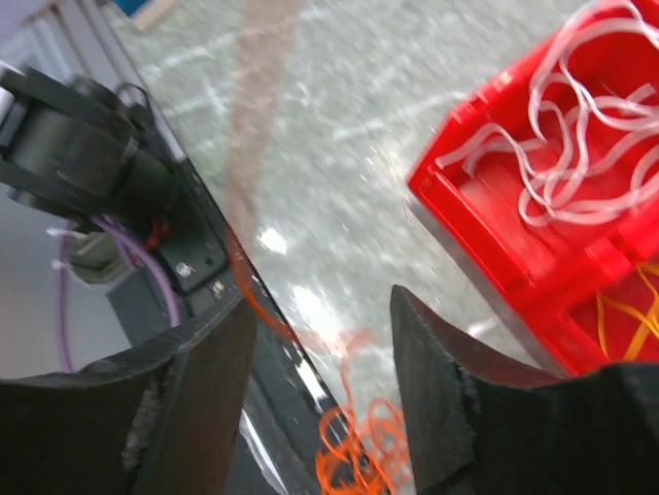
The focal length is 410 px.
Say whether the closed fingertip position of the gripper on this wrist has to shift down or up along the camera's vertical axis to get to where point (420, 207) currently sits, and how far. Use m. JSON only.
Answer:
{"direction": "up", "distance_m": 0.048}

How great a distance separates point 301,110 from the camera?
0.36m

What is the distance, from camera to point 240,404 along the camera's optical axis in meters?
0.13

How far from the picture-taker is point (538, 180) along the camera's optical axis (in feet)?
0.98

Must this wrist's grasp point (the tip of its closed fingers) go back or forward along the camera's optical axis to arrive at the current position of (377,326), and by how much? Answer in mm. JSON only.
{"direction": "forward", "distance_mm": 158}

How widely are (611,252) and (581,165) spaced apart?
0.08 m

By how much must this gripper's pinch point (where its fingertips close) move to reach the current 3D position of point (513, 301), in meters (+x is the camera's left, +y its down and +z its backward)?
(-0.118, 0.017, -0.109)

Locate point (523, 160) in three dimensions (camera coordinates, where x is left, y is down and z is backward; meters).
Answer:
(-0.137, -0.063, -0.297)

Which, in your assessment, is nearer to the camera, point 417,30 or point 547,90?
point 547,90

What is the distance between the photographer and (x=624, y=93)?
0.29m

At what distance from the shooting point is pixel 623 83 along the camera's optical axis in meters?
0.28

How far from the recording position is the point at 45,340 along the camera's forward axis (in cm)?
36.5

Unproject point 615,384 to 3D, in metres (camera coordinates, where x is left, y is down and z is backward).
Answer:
(-0.024, 0.012, -0.034)

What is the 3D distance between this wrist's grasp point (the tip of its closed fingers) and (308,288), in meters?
0.18

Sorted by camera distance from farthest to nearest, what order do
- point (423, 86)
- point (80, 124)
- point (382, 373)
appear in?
point (423, 86) > point (382, 373) > point (80, 124)

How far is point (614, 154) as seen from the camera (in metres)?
0.28

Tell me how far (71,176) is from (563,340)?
31.7cm

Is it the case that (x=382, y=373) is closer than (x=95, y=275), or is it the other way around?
(x=382, y=373)

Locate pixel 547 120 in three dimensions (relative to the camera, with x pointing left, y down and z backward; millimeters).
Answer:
(-158, -94, -301)

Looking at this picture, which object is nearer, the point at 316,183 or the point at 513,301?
the point at 513,301

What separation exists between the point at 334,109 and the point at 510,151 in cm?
15.1

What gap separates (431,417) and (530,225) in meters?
0.25

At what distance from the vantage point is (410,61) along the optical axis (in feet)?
1.15

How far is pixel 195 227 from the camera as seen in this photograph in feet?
1.15

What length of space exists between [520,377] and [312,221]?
0.912ft

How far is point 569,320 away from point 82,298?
1.283ft

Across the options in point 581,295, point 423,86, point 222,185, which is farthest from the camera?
point 222,185
